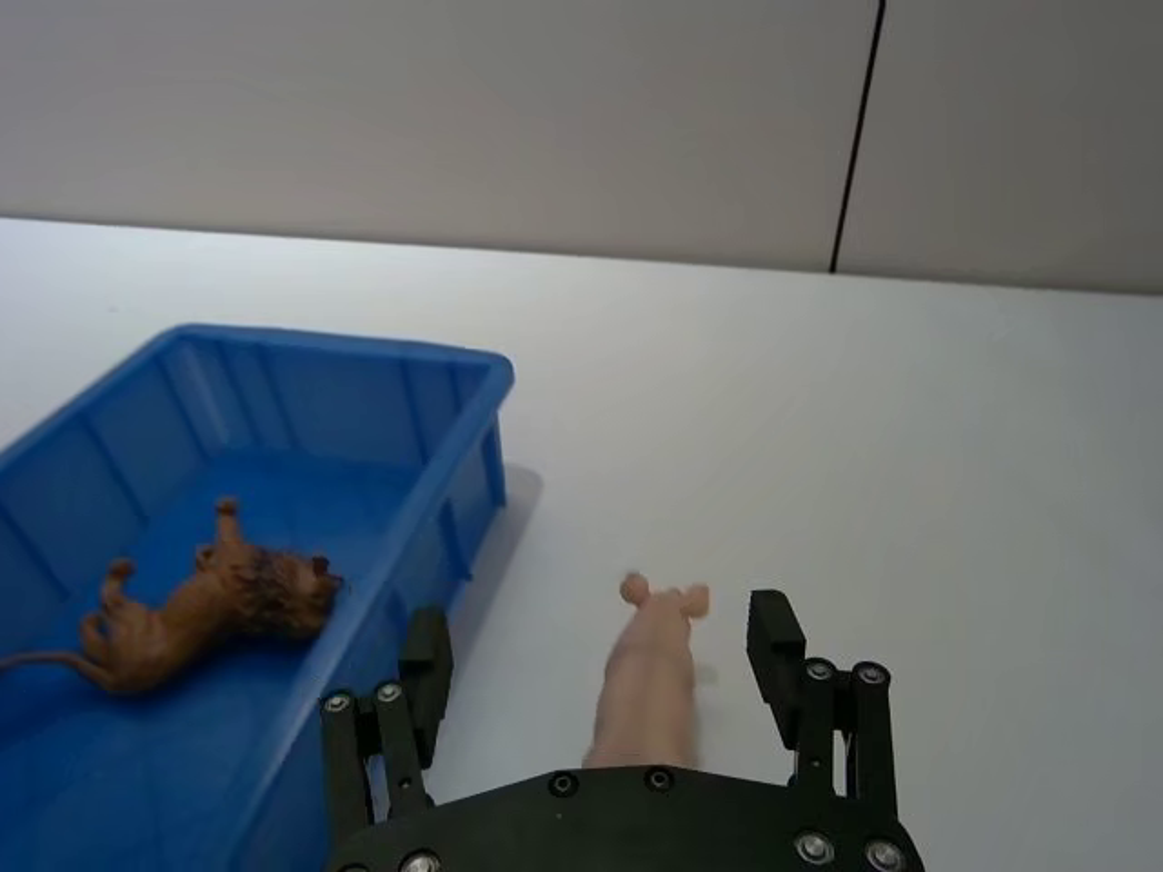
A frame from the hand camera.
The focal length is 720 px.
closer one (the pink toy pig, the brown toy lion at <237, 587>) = pink toy pig
